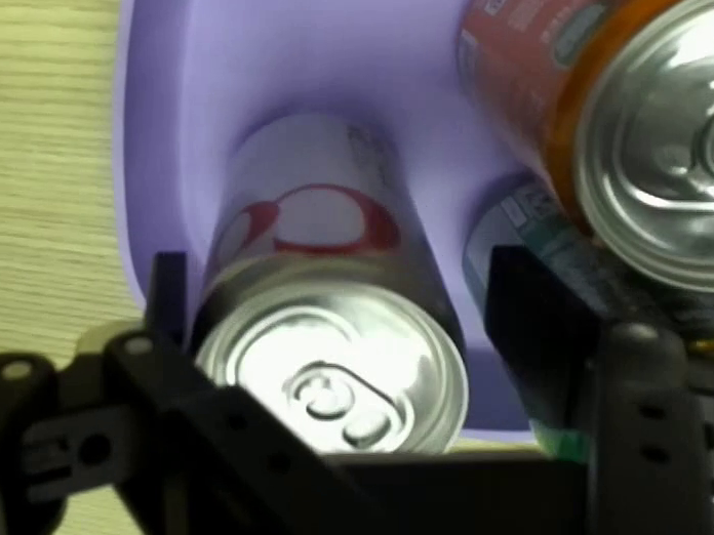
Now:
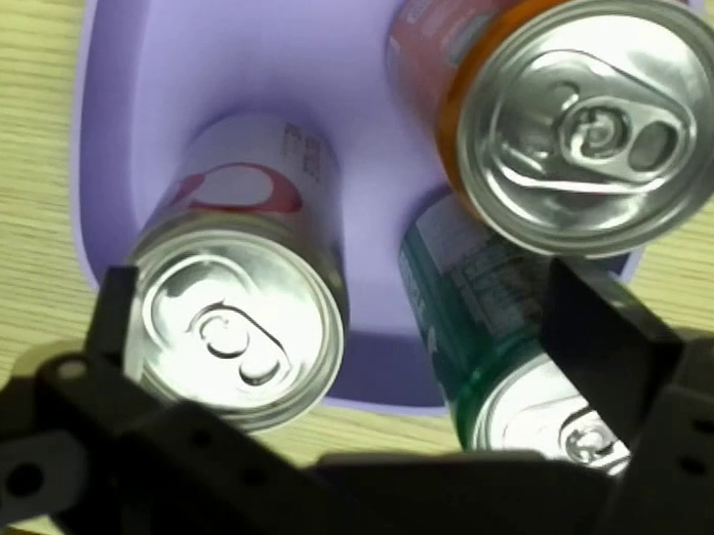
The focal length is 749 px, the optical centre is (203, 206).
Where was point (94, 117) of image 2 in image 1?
[138, 131]
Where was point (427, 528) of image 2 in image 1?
on the gripper
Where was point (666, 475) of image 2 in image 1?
on the gripper
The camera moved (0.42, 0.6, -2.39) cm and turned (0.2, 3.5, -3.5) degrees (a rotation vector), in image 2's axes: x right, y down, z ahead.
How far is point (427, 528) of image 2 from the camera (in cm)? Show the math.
In image 1: it moves with the camera, so can't triangulate
Depth by eye ≈ 8.3 cm
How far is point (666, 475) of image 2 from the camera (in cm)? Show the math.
In image 1: it moves with the camera, so can't triangulate
Depth by eye ≈ 8.0 cm
